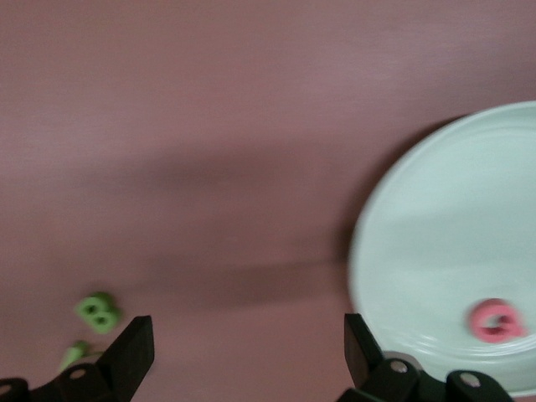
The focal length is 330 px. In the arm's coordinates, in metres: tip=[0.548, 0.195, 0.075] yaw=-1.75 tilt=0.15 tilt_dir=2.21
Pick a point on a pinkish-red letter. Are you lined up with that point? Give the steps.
Pinkish-red letter: at (498, 320)
Where the gripper would land: (265, 258)
Error right in the picture: about 0.169 m
Error up in the picture: about -0.042 m
Picture right, in the arm's axes = (cos(yaw), sin(yaw)) = (cos(-1.75), sin(-1.75)) = (-0.178, -0.984)
Picture up, in the arm's axes = (-sin(yaw), cos(yaw)) = (0.984, -0.178)
Move = error right * picture right + error up * picture up = 0.169 * (-0.178, -0.984) + (-0.042) * (0.984, -0.178) = (-0.071, -0.159) m
Target = tip + move = (0.548, 0.195) + (-0.071, -0.159) = (0.477, 0.036) m
Length of the move = sqrt((-0.071)^2 + (-0.159)^2) = 0.174 m
Lined up (within 0.02 m)? 0.174 >= 0.02, so no
